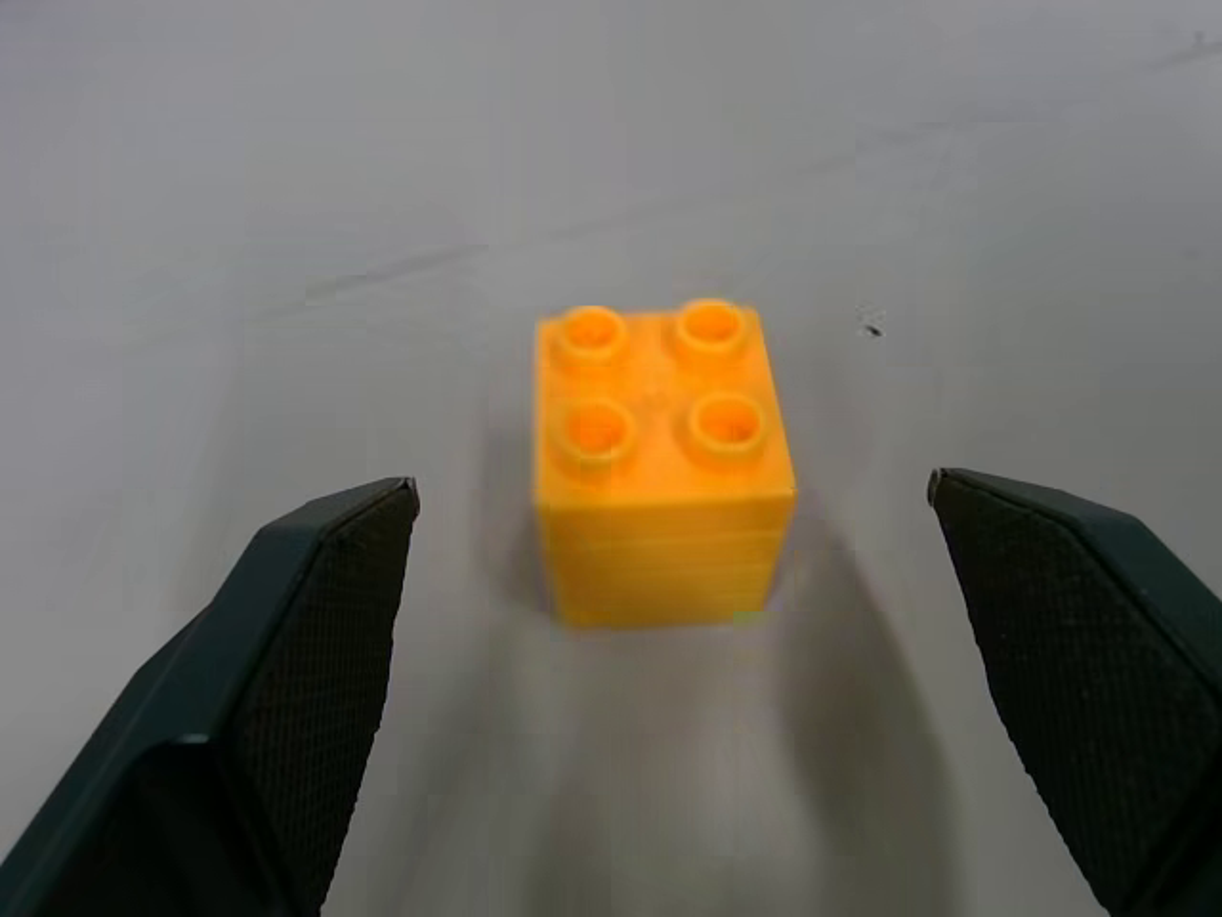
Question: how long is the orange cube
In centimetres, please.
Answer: 4.9 cm.

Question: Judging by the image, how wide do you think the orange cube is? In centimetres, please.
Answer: 3.5 cm.

